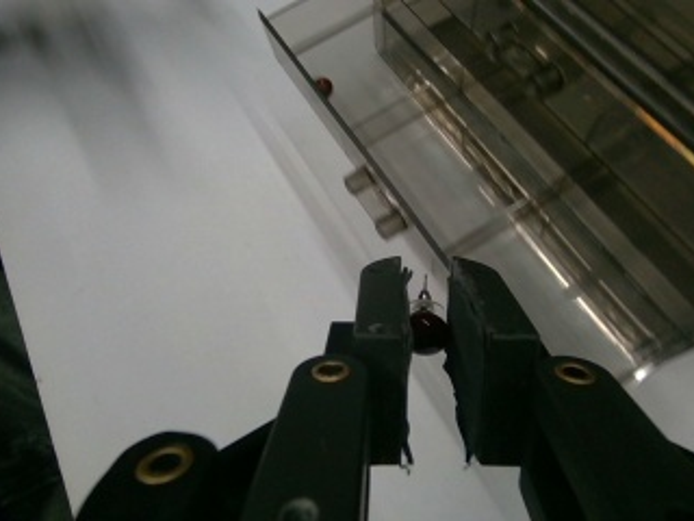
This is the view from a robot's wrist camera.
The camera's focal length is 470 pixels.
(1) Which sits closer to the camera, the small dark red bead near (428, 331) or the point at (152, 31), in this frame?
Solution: The small dark red bead near (428, 331) is nearer the lens.
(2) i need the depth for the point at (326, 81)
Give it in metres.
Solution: Depth: 0.238 metres.
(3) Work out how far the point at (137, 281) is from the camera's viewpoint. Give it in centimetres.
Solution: I'd estimate 25.2 centimetres.
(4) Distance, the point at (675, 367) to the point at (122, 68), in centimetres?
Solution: Just about 36.0 centimetres.
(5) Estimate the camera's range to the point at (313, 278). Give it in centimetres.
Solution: It's about 24.0 centimetres away.
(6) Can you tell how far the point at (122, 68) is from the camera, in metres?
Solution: It's roughly 0.316 metres from the lens.
